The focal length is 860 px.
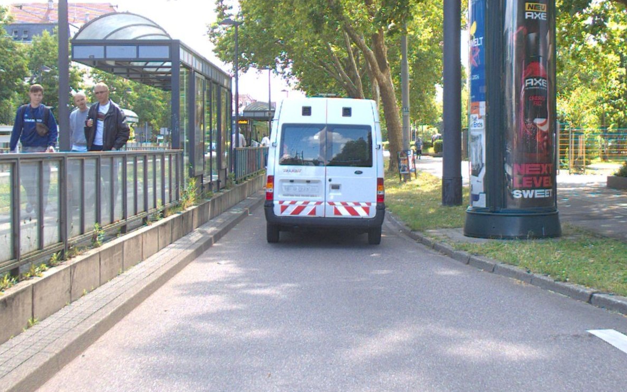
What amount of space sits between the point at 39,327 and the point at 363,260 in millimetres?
6166

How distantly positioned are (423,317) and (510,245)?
188 inches

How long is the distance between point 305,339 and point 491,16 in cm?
860

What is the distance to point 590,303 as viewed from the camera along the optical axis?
858 centimetres

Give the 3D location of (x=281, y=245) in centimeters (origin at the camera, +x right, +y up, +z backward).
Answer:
(-51, -76, -1393)

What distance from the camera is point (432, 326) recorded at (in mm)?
7557

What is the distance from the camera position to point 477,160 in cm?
1454

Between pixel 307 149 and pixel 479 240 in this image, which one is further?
pixel 307 149

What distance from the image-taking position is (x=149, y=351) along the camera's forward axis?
666cm

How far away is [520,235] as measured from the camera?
550 inches

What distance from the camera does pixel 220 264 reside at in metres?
11.6

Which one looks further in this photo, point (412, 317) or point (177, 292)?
point (177, 292)

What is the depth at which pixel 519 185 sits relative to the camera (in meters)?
14.1

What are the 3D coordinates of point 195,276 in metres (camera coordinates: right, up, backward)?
(-1.43, -0.93, -10.52)

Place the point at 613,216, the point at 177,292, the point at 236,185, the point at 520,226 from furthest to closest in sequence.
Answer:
the point at 236,185 > the point at 613,216 > the point at 520,226 > the point at 177,292

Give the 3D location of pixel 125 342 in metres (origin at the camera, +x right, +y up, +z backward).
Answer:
(-1.48, -1.10, -6.89)

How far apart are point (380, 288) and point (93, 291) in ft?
10.1

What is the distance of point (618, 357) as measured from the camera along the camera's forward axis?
6.40m

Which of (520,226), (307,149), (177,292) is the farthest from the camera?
(307,149)

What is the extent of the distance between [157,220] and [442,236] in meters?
5.12

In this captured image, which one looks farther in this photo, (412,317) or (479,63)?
(479,63)

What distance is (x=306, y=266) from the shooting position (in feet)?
37.5

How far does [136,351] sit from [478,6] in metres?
9.70
